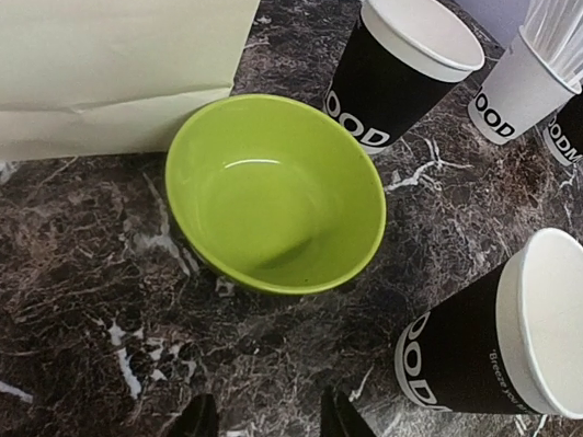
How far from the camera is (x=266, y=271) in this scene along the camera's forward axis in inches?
7.88

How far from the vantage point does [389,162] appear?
0.947 feet

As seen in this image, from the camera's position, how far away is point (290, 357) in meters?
0.20

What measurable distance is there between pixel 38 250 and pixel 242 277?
11.8cm

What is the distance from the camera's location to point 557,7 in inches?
8.80

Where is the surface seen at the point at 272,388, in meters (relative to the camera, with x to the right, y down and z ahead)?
(-0.009, 0.089, 0.184)

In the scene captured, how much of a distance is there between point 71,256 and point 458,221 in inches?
10.91

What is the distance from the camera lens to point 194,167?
0.19 metres

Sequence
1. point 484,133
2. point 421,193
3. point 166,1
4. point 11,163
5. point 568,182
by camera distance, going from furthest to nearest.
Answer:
point 568,182 → point 484,133 → point 421,193 → point 11,163 → point 166,1

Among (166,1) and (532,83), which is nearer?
(166,1)

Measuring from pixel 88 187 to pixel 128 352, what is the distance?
0.10m

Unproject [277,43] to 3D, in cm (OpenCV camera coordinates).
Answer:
(-1.0, -15.7, 31.3)

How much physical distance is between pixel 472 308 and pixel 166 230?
16.3 cm

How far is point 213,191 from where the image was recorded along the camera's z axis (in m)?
0.21

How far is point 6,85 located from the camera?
0.13 metres

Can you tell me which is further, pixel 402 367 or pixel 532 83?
pixel 532 83

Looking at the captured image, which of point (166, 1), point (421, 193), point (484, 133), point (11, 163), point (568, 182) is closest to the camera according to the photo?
point (166, 1)

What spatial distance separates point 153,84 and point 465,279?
0.809ft

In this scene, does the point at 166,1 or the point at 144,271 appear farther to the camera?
the point at 144,271

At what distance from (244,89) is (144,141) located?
0.330 feet

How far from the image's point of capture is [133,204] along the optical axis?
20.3 centimetres

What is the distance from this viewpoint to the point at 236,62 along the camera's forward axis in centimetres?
17.4

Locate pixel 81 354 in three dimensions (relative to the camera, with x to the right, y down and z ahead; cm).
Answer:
(-10.3, 6.8, 15.8)
